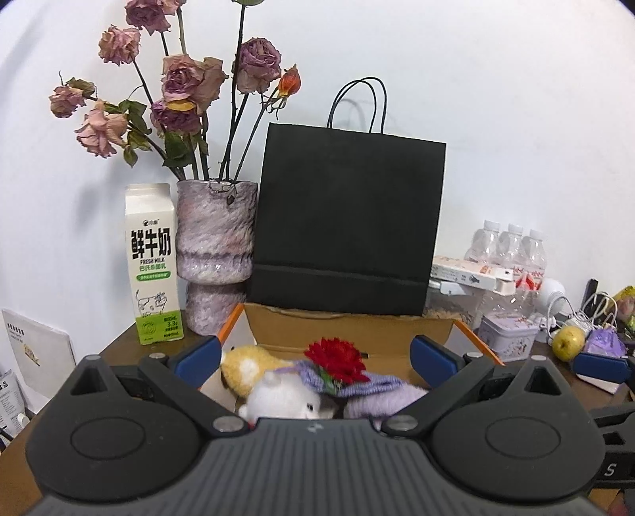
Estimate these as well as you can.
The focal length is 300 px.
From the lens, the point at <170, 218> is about 37.4 cm away.
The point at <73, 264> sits 53.7 cm from the camera.
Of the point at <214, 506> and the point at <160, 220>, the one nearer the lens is the point at <214, 506>.
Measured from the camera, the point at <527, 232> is 50.8 cm away.
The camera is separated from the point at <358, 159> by 38.3 cm.
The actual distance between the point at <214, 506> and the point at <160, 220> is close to 39.9 cm.
